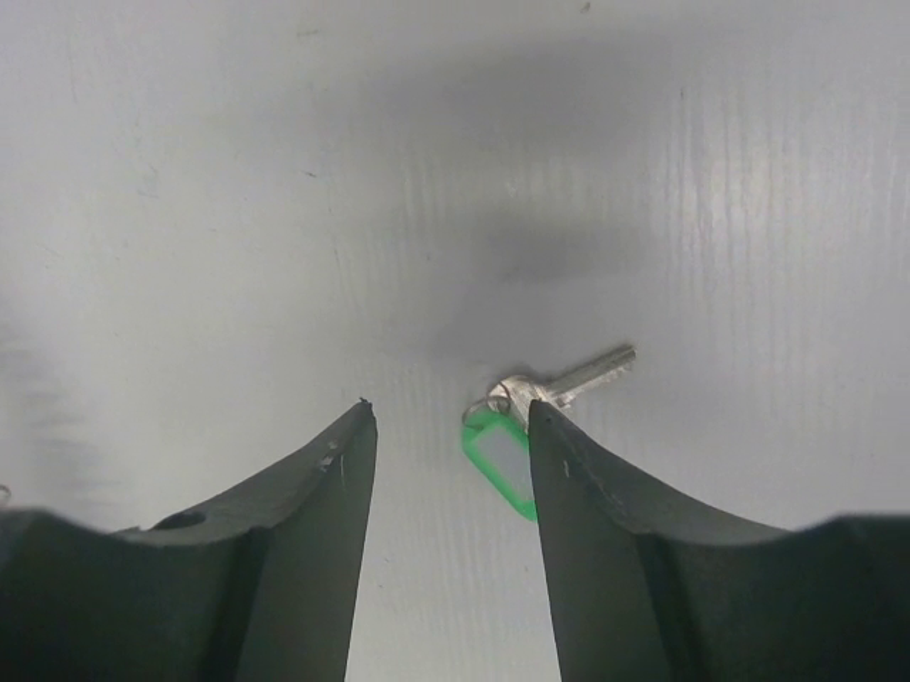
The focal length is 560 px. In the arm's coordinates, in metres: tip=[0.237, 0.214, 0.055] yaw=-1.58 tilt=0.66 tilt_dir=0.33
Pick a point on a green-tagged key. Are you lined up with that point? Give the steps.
Green-tagged key: at (494, 432)
Going straight down, the gripper lands at: (487, 364)
Gap right in the image ≈ 0.002 m
Gap up in the image ≈ -0.026 m
Image right, in the arm's axes = (cos(yaw), sin(yaw)) = (cos(-1.58), sin(-1.58)) = (-0.009, -1.000)
Image up, in the arm's axes = (-sin(yaw), cos(yaw)) = (1.000, -0.009)
Move = gap right · image right + gap up · image up = 0.002 · (-0.009, -1.000) + (-0.026) · (1.000, -0.009) = (-0.026, -0.002) m
Target = tip + move = (0.237, 0.214) + (-0.026, -0.002) = (0.211, 0.212) m
Distance to move = √((-0.026)² + (-0.002)²) = 0.026 m
Lined up (within 0.02 m)? 0.026 ≥ 0.02, so no
